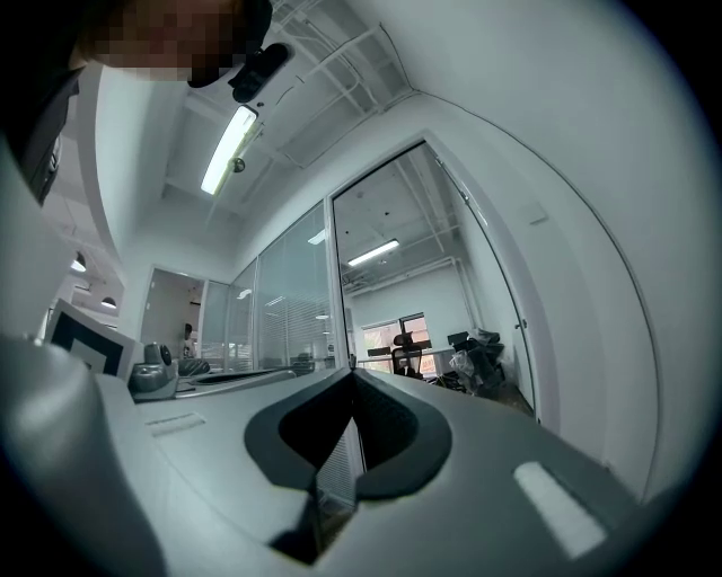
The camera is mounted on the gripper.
Q1. Does the camera see the spot at [403, 304] from a shorter distance than the spot at [210, 234]?
(A) Yes
(B) No
A1. B

Q2. What is the distance between the camera and the spot at [304, 308]?
(A) 1.28 m
(B) 0.65 m
A2. A

Q3. How much more depth does the spot at [388, 168] have than the spot at [292, 234]?
(A) 0.80 m
(B) 0.49 m
(C) 0.30 m
(D) 1.31 m
A3. A

Q4. What depth does the camera see the spot at [314, 294] at?
(A) 2.89 m
(B) 1.24 m
(C) 1.89 m
A4. B

Q5. I want to know how far the spot at [283, 202] is from the camera.
(A) 2.01 m
(B) 3.69 m
A5. A

